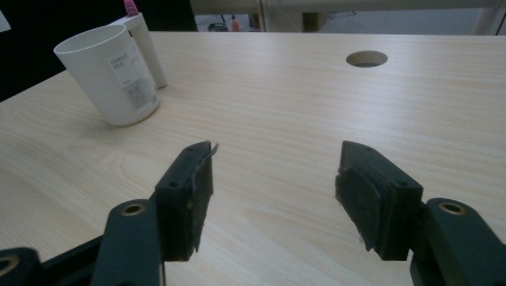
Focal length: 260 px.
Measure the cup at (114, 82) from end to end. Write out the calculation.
Physical size: about 11.6 cm
Edges: (86, 32), (137, 121)
Size in the image = sqrt((137 - 86)^2 + (121 - 32)^2) = 103 px
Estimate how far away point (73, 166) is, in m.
0.274
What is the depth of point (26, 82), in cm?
104.3
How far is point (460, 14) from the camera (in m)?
1.905
